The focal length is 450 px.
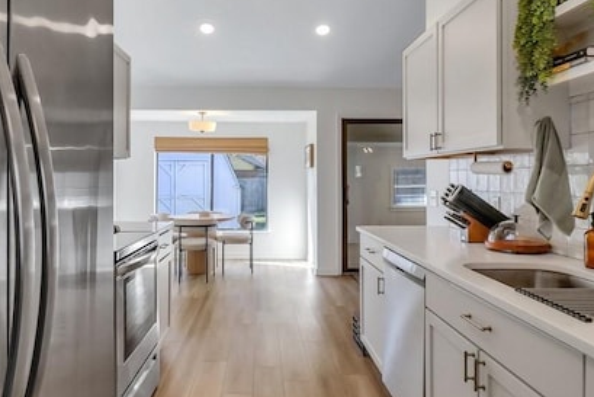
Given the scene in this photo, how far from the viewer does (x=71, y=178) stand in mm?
987

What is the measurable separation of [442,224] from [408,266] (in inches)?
44.9

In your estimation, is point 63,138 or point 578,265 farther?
point 578,265

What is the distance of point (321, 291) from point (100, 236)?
4.05 m

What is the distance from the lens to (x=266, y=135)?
7079 mm

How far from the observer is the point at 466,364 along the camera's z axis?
1.48 meters

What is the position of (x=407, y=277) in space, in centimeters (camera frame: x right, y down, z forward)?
(50, 35, 207)

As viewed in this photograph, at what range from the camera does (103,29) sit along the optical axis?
119 cm

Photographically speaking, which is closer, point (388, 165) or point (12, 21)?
point (12, 21)

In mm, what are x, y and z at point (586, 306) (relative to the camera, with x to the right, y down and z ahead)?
(713, 265, 1158)

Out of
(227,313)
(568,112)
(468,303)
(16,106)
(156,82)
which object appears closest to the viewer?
(16,106)

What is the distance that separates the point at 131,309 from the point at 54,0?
153 cm

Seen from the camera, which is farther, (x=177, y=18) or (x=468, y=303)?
(x=177, y=18)

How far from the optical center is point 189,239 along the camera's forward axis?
18.2 feet

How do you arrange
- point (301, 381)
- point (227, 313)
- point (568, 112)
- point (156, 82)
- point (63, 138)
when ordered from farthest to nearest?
1. point (156, 82)
2. point (227, 313)
3. point (301, 381)
4. point (568, 112)
5. point (63, 138)

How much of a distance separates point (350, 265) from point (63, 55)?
5600 mm

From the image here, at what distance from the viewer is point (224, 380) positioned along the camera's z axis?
8.98 ft

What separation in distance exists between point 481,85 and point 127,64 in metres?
2.12

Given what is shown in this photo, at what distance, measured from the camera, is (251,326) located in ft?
12.3

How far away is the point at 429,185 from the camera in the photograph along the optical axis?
3.26m

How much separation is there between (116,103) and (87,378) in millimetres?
1984

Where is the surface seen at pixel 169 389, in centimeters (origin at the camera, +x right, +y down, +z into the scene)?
(-75, 110, 260)

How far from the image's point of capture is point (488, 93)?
187 centimetres
